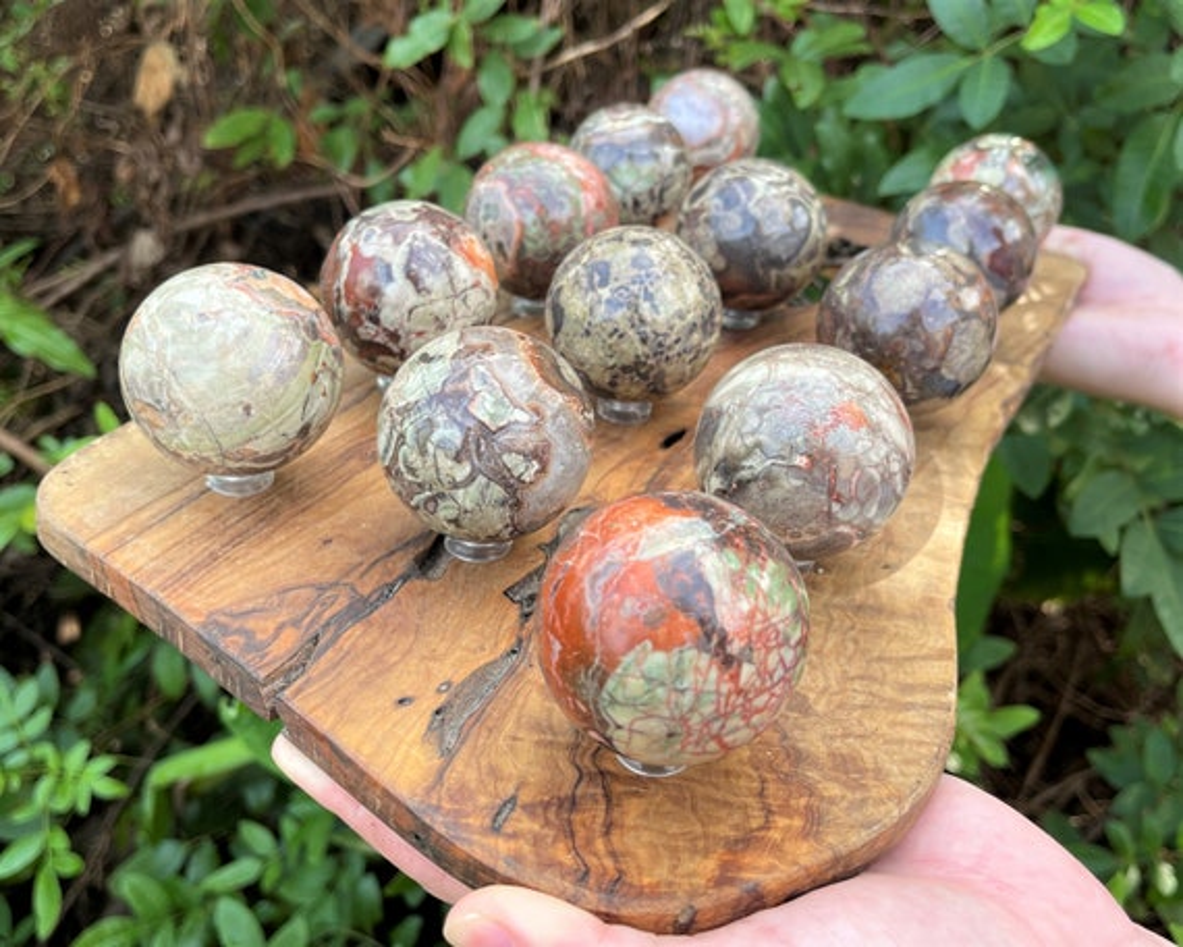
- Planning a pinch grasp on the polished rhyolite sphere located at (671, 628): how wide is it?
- 4.8 centimetres
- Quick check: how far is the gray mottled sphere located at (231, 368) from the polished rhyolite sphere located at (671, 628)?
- 11.4 centimetres
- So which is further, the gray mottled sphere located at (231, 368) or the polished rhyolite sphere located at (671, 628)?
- the gray mottled sphere
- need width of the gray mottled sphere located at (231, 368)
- 4.7 centimetres
